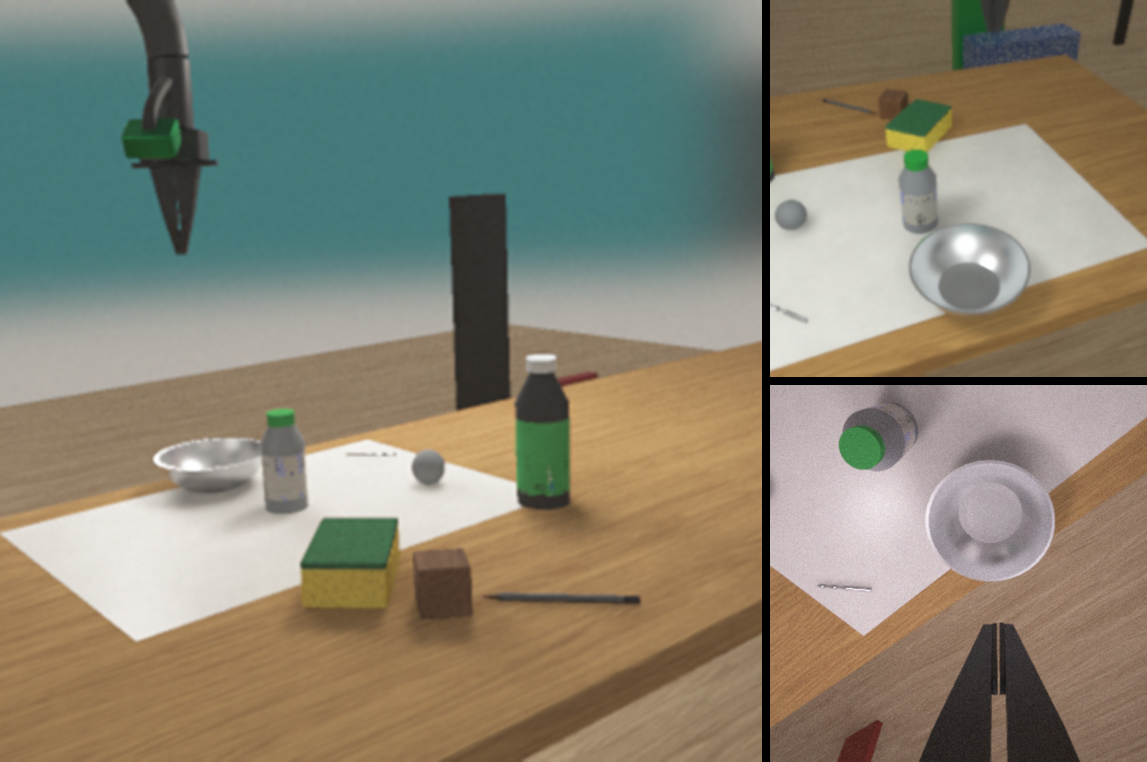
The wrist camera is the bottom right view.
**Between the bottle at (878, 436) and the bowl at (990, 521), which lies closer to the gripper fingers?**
The bottle

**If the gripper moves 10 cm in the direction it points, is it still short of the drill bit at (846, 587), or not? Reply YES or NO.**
YES

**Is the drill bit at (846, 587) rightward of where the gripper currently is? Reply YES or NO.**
NO

